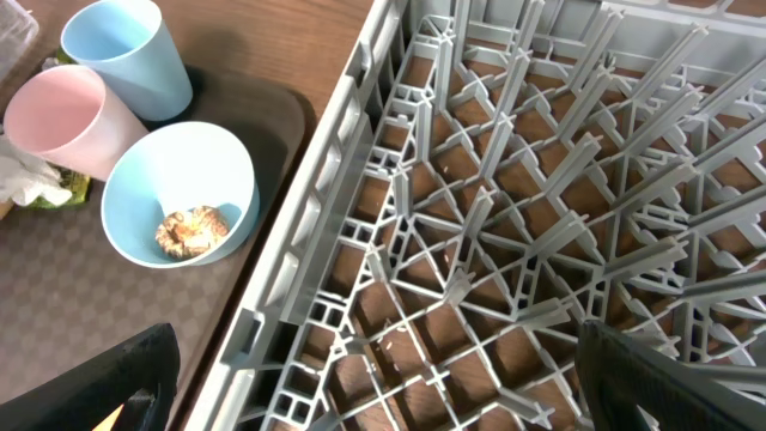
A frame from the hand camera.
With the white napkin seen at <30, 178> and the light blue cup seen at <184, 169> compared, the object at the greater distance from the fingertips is the white napkin.
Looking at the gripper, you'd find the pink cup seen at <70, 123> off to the left in this shot.
